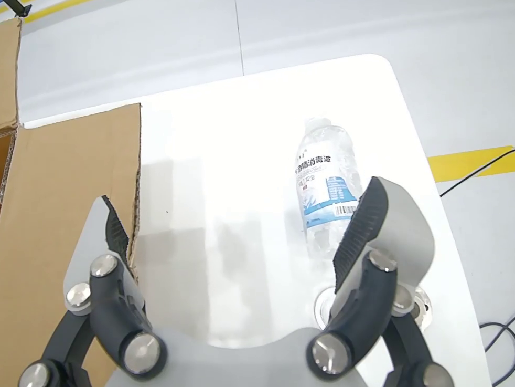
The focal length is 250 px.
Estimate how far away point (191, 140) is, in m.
0.373
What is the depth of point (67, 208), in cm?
18.2
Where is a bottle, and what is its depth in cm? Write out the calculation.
Position in the image: (324, 184)
Endpoints: (296, 193), (360, 181)
Span in the image = √((360 - 296)² + (193 - 181)²) = 65 px
True span ≈ 6.8 cm
Depth = focal length · true span / span in the image = 250 · 6.8 / 65 = 26.2 cm
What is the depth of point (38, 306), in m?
0.163
